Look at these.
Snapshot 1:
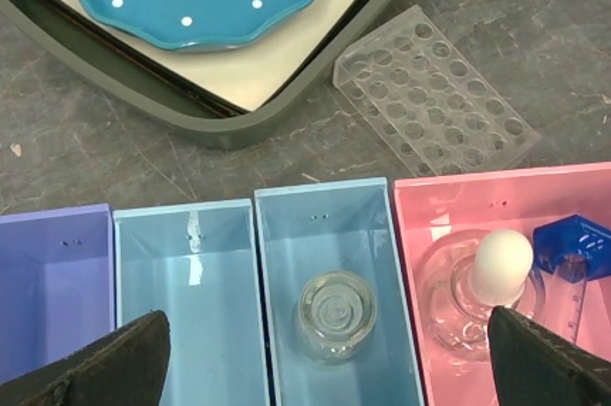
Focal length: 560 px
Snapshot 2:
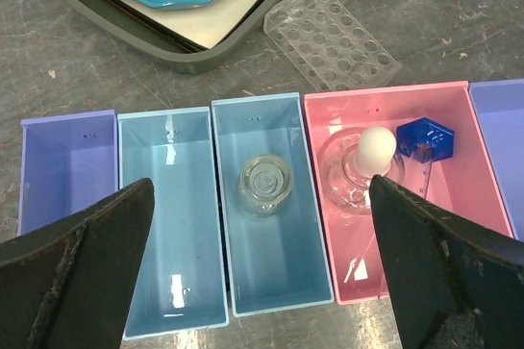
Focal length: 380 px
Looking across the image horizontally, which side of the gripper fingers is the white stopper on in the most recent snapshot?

right

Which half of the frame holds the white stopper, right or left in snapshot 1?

right

